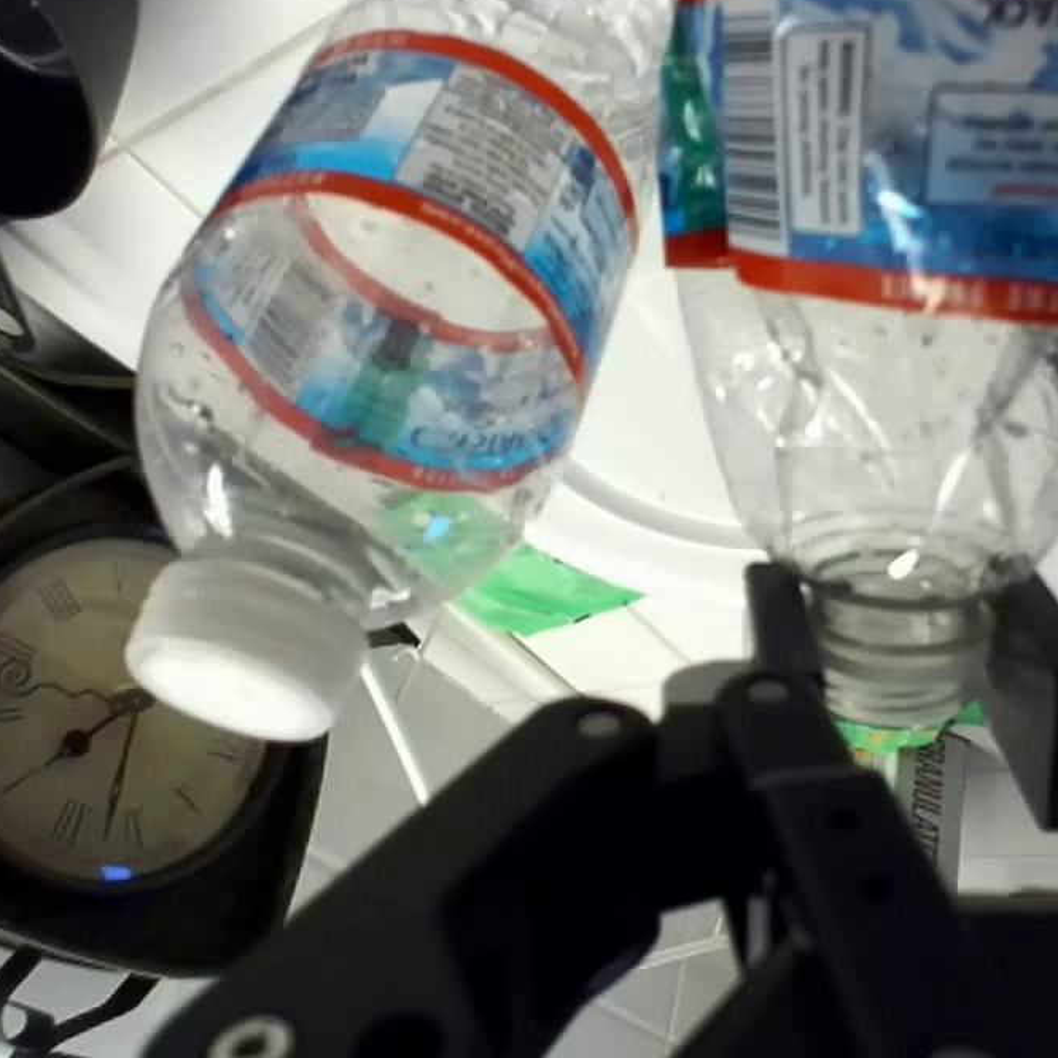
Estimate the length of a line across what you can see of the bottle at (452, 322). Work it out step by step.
True size: about 5.9 cm
Edge pixels: (198, 231), (593, 373)
Size in the image = sqrt((593 - 198)^2 + (373 - 231)^2) = 420 px
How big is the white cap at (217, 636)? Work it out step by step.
True size: about 2.7 cm
Edge pixels: (142, 607), (346, 688)
Size in the image = sqrt((346 - 142)^2 + (688 - 607)^2) = 219 px
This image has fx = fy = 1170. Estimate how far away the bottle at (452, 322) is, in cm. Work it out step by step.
Distance from the camera = focal length * true size / size in the image = 1170 * 5.9 / 420 = 16.4 cm
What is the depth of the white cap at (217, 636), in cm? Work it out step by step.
Distance from the camera = focal length * true size / size in the image = 1170 * 2.7 / 219 = 14.4 cm
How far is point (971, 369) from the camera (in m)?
0.134
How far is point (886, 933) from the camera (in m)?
0.083
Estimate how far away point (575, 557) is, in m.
0.462
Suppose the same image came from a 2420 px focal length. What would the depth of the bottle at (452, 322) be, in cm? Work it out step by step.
Distance from the camera = focal length * true size / size in the image = 2420 * 5.9 / 420 = 34.0 cm
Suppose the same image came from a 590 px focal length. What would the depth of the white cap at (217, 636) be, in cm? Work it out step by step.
Distance from the camera = focal length * true size / size in the image = 590 * 2.7 / 219 = 7.3 cm
